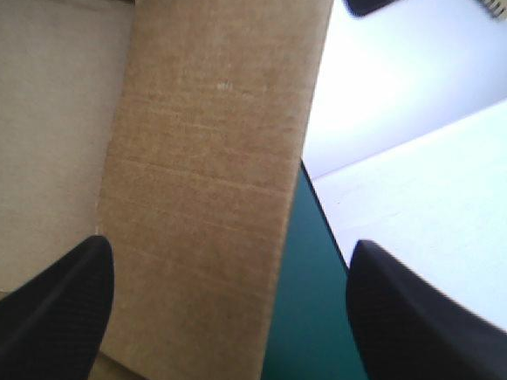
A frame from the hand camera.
Calculate the end-effector-frame translation, excluding approach, that aligns the gripper with the teal-green cover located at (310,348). Measure in millimetres. No need to be exact.
Approximately 52mm right and 142mm down.

Could you estimate how far the teal-green cover is from the camera? Measure in millimetres. No need to be exact.
I'd estimate 280mm.

